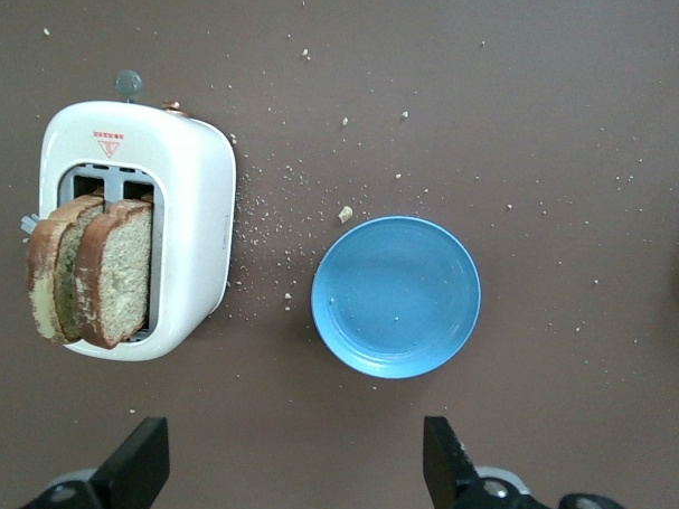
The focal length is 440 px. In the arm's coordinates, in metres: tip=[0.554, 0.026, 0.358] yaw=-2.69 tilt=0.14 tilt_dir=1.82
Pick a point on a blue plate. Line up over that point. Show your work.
Blue plate: pixel (396, 284)
Spot straight below the gripper: (324, 246)
Error right in the picture ≈ 0.086 m
Error up in the picture ≈ -0.046 m
Picture right, in the arm's axes = (cos(yaw), sin(yaw)) = (cos(-2.69), sin(-2.69)) = (-0.900, -0.436)
Picture up, in the arm's axes = (-sin(yaw), cos(yaw)) = (0.436, -0.900)
Move = error right · picture right + error up · picture up = 0.086 · (-0.900, -0.436) + (-0.046) · (0.436, -0.900) = (-0.097, 0.004) m
Goal = tip + move = (0.554, 0.026) + (-0.097, 0.004) = (0.457, 0.030) m
Length of the move = √((-0.097)² + 0.004²) = 0.097 m
Lined up already (within 0.02 m)? 0.097 ≥ 0.02, so no
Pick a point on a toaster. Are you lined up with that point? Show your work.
Toaster: pixel (133, 150)
Spot straight below the gripper: (324, 246)
Error right in the picture ≈ -0.144 m
Error up in the picture ≈ 0.110 m
Picture right, in the arm's axes = (cos(yaw), sin(yaw)) = (cos(-2.69), sin(-2.69)) = (-0.900, -0.436)
Picture up, in the arm's axes = (-sin(yaw), cos(yaw)) = (0.436, -0.900)
Move = error right · picture right + error up · picture up = -0.144 · (-0.900, -0.436) + 0.110 · (0.436, -0.900) = (0.178, -0.036) m
Goal = tip + move = (0.554, 0.026) + (0.178, -0.036) = (0.732, -0.010) m
Length of the move = √(0.178² + (-0.036)²) = 0.182 m
Lined up (within 0.02 m)? 0.182 ≥ 0.02, so no
